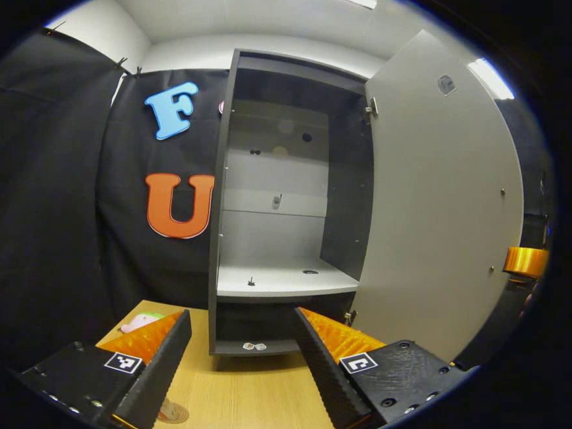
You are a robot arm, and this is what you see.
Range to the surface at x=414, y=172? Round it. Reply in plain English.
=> The camera is 13 inches from the surface at x=414, y=172.
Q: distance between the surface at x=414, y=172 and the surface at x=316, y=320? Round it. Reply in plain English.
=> Approximately 14 inches.
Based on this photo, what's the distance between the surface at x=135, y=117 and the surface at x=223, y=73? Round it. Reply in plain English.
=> approx 20 inches
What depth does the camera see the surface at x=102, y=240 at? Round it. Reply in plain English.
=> 26 inches.
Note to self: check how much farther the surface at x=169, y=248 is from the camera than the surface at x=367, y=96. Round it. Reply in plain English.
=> Roughly 12 inches.
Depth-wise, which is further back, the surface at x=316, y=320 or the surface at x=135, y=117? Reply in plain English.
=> It would be the surface at x=135, y=117.
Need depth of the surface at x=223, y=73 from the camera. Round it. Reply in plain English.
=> Depth: 31 inches.
